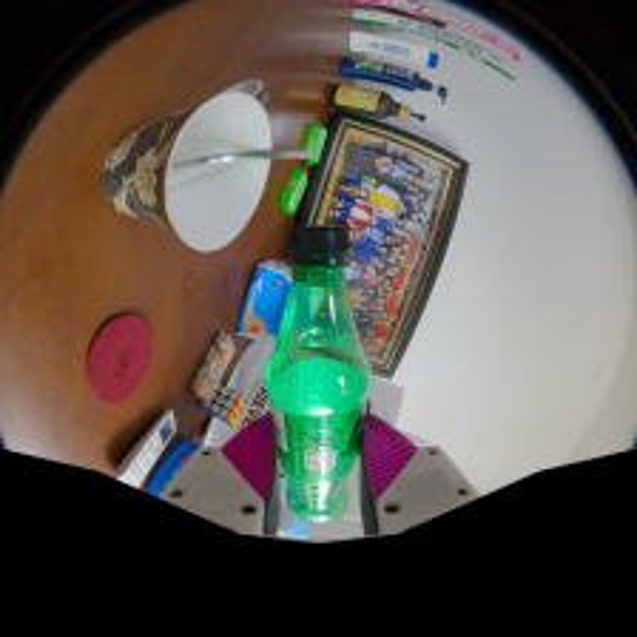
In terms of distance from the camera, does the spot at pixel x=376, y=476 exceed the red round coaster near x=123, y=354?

no

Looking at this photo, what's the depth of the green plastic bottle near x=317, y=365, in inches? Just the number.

4.1

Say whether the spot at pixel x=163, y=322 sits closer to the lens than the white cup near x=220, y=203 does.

no

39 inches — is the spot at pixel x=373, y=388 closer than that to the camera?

yes

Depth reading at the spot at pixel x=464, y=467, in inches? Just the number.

31.2

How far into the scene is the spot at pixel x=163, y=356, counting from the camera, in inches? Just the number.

9.6

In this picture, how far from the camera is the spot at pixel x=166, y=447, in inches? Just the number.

11.3

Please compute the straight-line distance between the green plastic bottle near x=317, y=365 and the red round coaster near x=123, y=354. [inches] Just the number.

7.5

